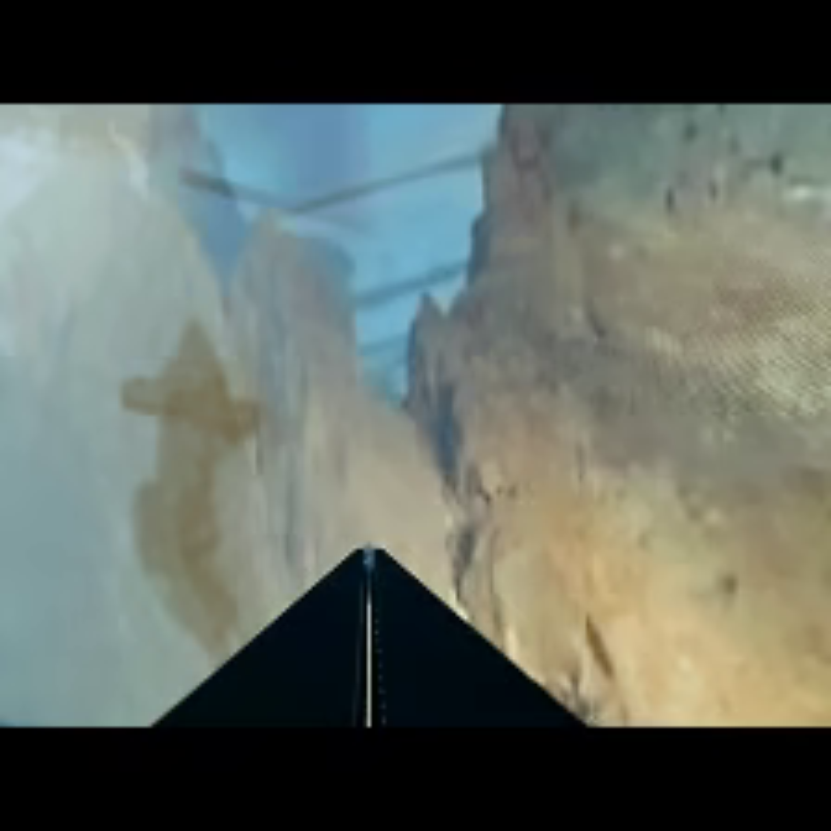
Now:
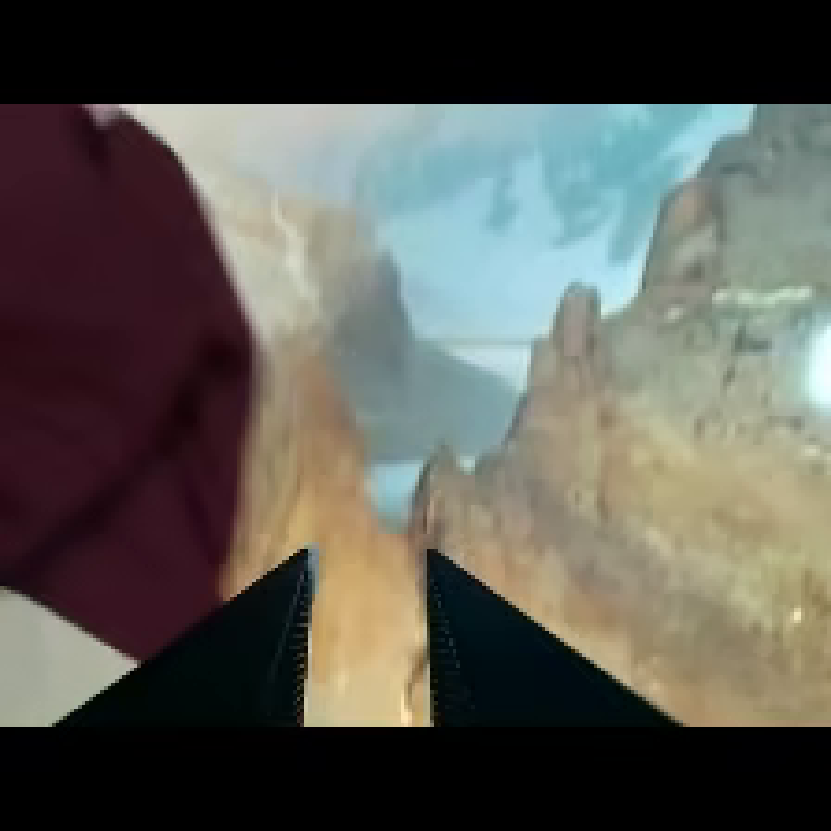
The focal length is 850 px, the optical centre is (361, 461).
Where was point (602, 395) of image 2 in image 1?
[566, 193]
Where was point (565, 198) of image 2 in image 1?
out of view
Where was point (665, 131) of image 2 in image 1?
out of view
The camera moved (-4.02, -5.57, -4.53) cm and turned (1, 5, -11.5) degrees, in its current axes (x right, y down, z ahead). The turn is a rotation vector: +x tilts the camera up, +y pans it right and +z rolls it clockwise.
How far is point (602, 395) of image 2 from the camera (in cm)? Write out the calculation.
Match in image 1: (566, 193)
Lens distortion: small
Corrected for the turn = (566, 193) rotated by (-1, -5, 11.5) degrees = (535, 252)
Disparity in y = 252 - 395 = -143 px
Pixels from centre = 252 - 461 = -209 px
Depth = (focal length · move down - pixels from centre · move ahead) / disparity = (850 · (-5.57) - (-209) · (-4.53)) / (-143) = (-4734.5 - 946.77) / (-143) = -5681.27 / (-143) = 39.7 cm
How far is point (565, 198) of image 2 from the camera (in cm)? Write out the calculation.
Match in image 1: out of view, so can't triangulate
Depth by eye ≈ 42.0 cm
